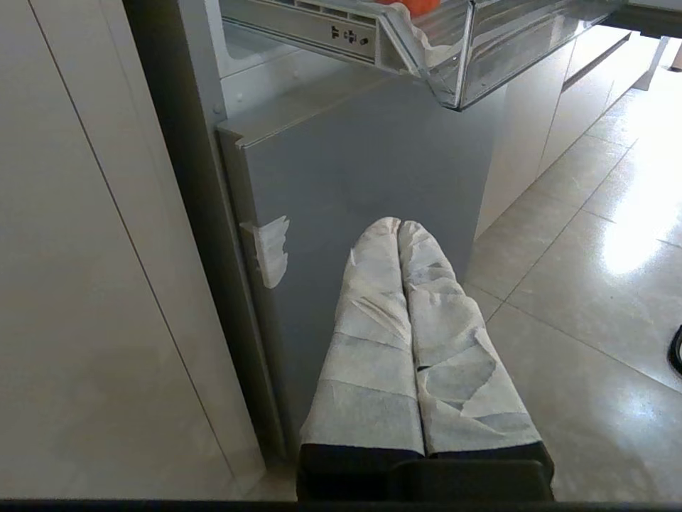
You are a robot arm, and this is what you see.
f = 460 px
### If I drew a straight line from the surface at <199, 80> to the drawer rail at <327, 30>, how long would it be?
about 14.5 centimetres

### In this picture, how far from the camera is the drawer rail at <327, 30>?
about 40.3 centimetres

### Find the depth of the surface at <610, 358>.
about 122.0 centimetres

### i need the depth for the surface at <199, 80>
about 46.5 centimetres

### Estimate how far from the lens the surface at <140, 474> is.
about 67.1 centimetres

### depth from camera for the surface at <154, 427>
about 65.6 centimetres

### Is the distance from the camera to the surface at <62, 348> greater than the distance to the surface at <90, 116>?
yes

